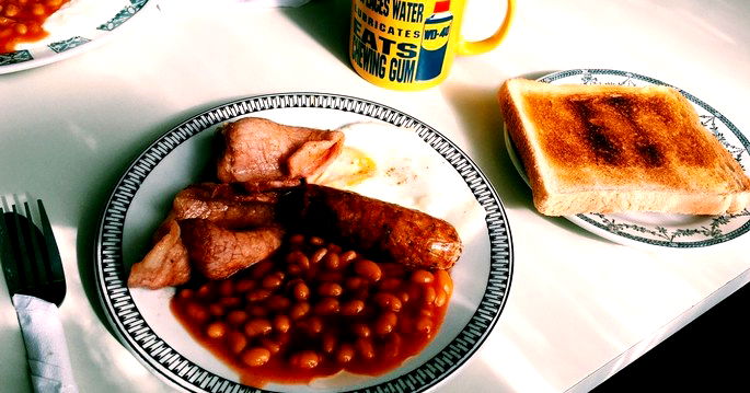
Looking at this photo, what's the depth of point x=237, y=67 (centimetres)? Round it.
68
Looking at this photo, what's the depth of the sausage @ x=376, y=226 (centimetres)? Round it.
53
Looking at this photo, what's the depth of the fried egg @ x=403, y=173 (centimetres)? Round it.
59
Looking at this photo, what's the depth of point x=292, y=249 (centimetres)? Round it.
54
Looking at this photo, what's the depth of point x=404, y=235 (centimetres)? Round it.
53
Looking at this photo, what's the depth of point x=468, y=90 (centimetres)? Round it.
69
